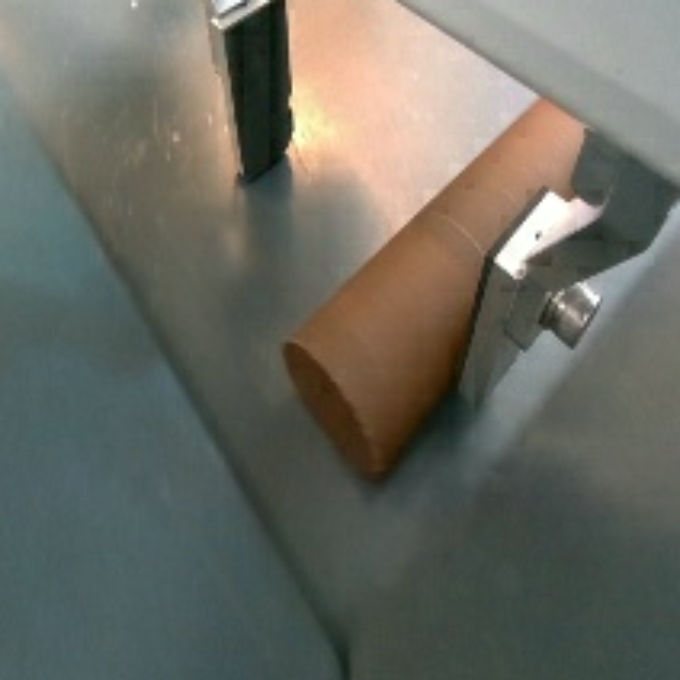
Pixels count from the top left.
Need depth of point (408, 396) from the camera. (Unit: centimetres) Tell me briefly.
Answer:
11.5 cm, roughly.
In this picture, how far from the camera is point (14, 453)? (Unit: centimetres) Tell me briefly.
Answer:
Estimated at 8.2 cm.
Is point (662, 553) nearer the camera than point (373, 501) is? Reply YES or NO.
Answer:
YES
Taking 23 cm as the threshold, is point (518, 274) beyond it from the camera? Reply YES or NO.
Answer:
NO
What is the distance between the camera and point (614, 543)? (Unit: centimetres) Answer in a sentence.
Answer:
I'd estimate 9.0 cm.
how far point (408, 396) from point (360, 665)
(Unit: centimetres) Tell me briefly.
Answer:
Straight line: 4.4 cm.
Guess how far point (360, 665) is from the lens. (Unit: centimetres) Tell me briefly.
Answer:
Estimated at 9.9 cm.
